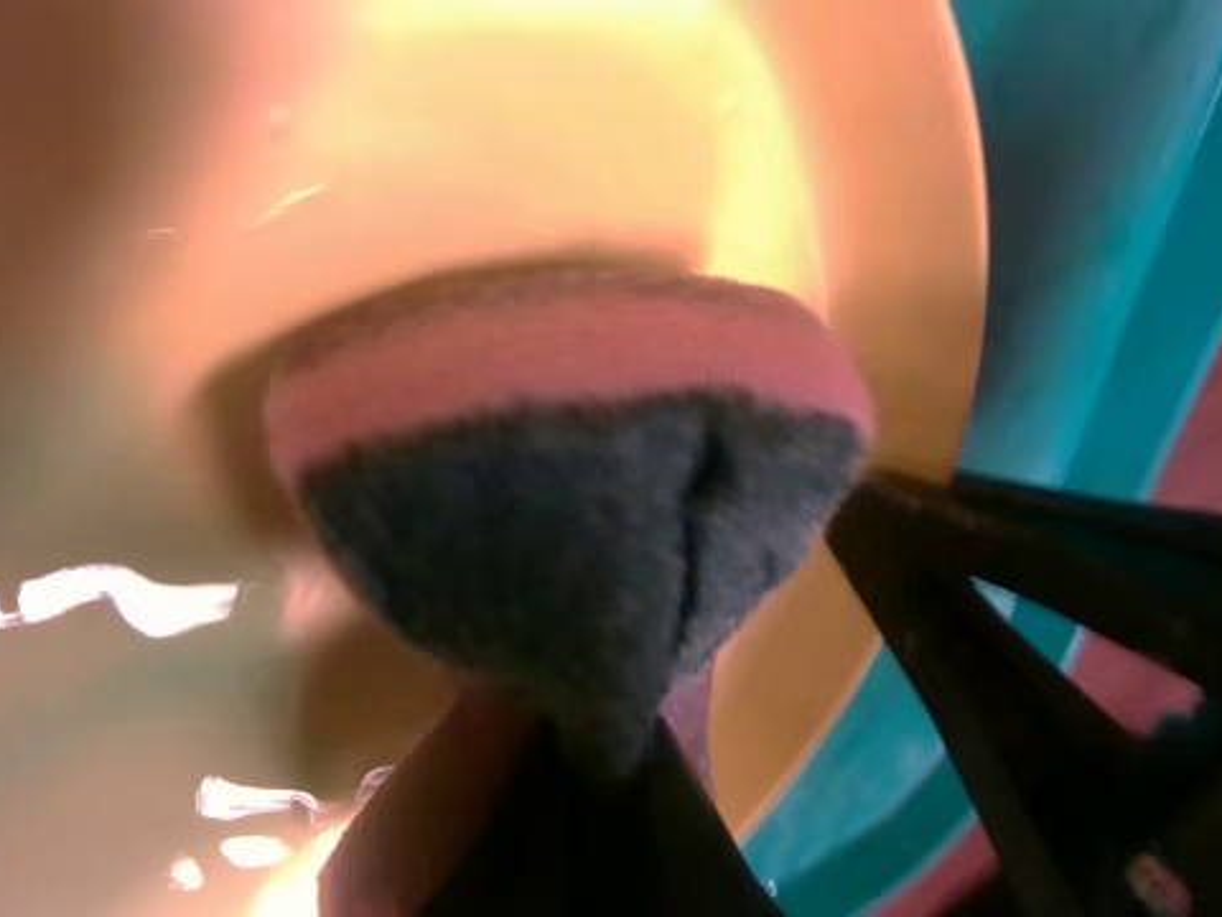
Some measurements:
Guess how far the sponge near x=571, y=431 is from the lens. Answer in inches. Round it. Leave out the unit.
3
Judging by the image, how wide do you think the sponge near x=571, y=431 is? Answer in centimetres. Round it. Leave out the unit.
5
